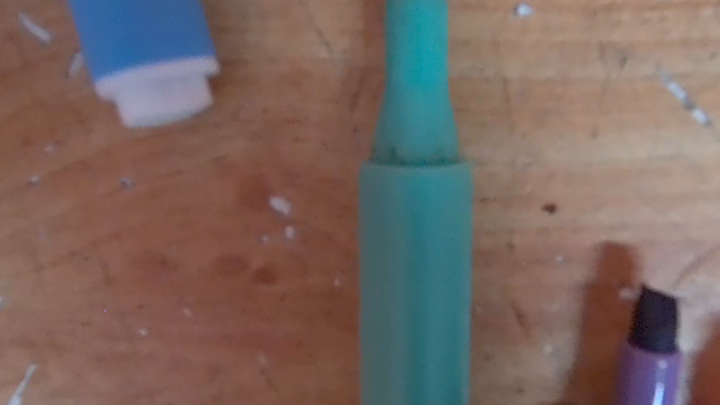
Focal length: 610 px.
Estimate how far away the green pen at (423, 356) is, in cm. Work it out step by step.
Real size ≈ 1.4 cm
Endpoints: (361, 356), (468, 357)
Size in the image = √((468 − 361)² + (357 − 356)²) = 107 px
Distance from the camera = focal length × real size ÷ size in the image = 610 × 1.4 ÷ 107 = 8.0 cm
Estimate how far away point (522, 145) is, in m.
0.085
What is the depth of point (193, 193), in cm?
8.9
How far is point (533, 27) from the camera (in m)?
0.082
